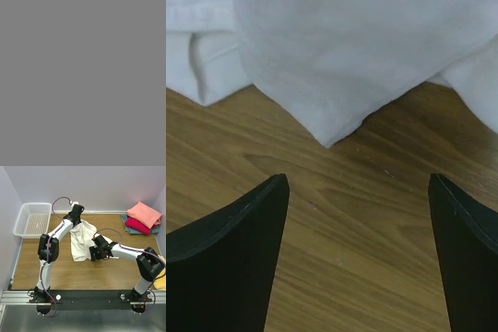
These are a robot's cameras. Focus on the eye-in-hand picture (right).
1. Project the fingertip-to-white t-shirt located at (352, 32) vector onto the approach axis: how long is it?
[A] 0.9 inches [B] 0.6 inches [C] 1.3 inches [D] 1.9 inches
D
